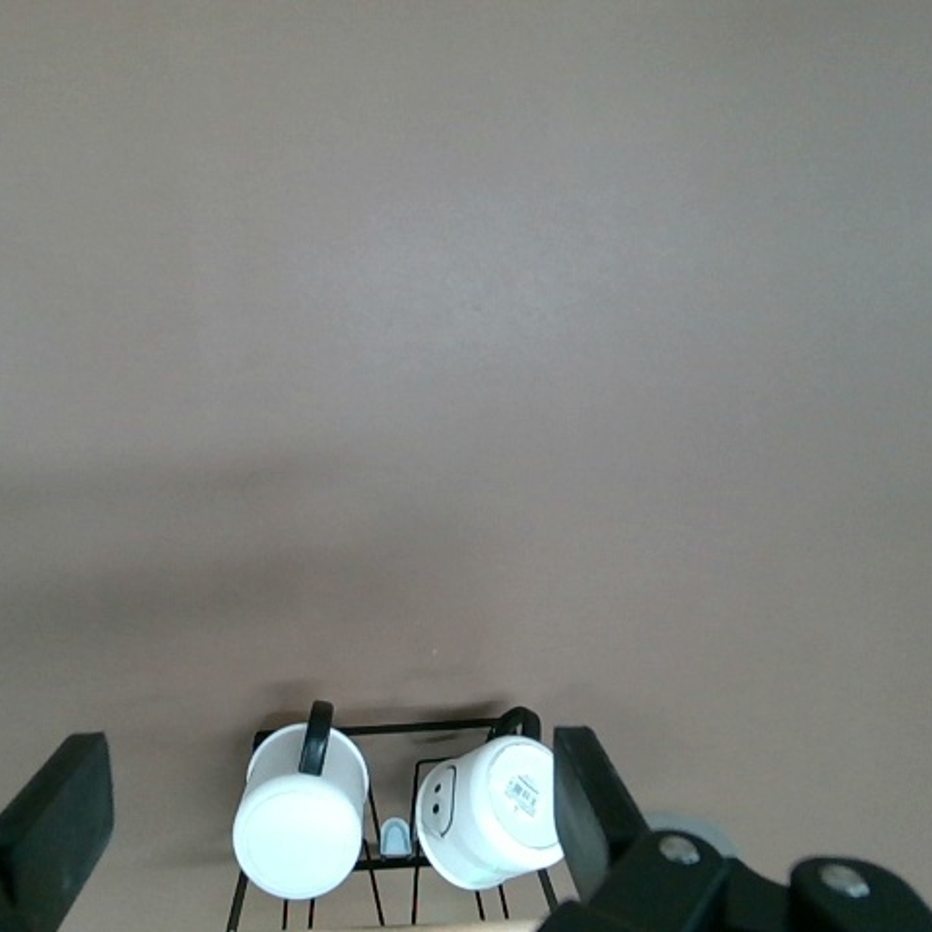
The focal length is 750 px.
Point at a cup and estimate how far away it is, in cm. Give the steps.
Location: (307, 785)
Edge pixels: (247, 785), (362, 815)
Size in pixels = √((362 - 247)² + (815 - 785)²) = 119 px
Actual size ≈ 8.1 cm
Depth = focal length · actual size / size in pixels = 750 · 8.1 / 119 = 51.1 cm
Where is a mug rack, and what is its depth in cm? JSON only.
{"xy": [519, 719], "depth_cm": 57.6}
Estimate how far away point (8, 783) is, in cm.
65.0
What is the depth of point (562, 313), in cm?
60.0
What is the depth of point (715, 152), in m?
0.583
